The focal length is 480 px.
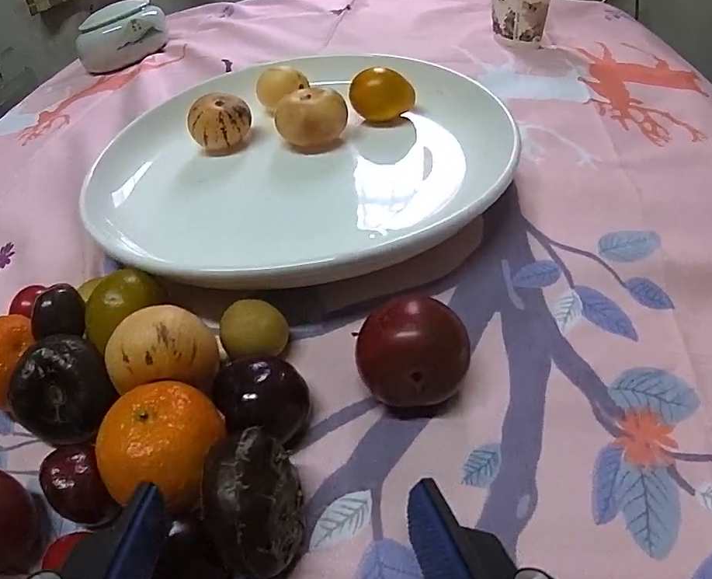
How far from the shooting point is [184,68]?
48.9 centimetres

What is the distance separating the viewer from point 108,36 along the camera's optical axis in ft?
1.720

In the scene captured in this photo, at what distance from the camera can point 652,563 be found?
0.384 ft

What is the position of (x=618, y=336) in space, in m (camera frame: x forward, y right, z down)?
(0.186, 0.115, 0.016)

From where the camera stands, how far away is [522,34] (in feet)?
1.412

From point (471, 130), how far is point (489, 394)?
0.174 meters

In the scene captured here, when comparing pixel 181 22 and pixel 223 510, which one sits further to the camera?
pixel 181 22

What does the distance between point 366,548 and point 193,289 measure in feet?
0.455

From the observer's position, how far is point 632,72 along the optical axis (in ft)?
1.229

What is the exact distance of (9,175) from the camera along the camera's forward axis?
373 millimetres

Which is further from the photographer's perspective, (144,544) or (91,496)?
(91,496)

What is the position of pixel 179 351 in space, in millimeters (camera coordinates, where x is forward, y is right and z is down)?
(152, -59, 20)

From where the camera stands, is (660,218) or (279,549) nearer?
(279,549)

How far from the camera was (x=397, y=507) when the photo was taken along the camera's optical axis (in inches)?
5.71

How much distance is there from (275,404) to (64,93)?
0.614 meters

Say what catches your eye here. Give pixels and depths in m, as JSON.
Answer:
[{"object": "white oval plate", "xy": [258, 226], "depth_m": 0.245}, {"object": "paper cup", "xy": [519, 8], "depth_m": 0.408}, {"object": "lidded ceramic jar", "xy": [122, 36], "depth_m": 0.529}, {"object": "pale pear-like fruit", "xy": [162, 348], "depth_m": 0.149}, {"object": "wrinkled dark fruit", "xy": [254, 514], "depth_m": 0.114}, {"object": "lone red plum", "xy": [413, 354], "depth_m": 0.154}]

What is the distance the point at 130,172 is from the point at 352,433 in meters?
0.230

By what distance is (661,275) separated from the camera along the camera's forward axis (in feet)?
0.676
